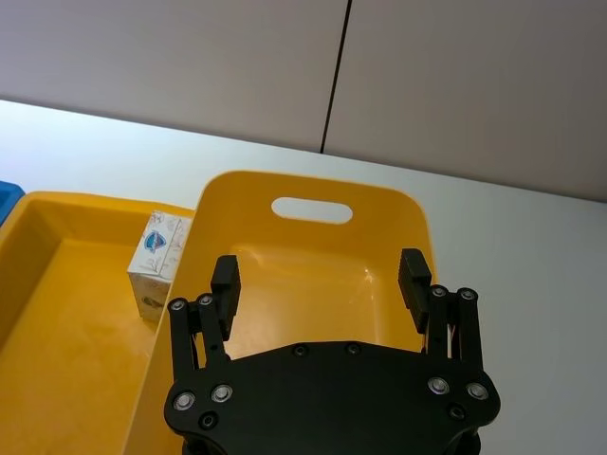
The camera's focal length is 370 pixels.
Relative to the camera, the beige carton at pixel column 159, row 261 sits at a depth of 28.7 centimetres.
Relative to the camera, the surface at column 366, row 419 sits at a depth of 9.8 centimetres.
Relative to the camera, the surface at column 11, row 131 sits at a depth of 48.8 centimetres.
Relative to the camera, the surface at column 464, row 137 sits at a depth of 47.3 centimetres.
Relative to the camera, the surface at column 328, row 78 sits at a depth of 43.1 centimetres.
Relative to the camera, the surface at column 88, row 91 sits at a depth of 49.9 centimetres.
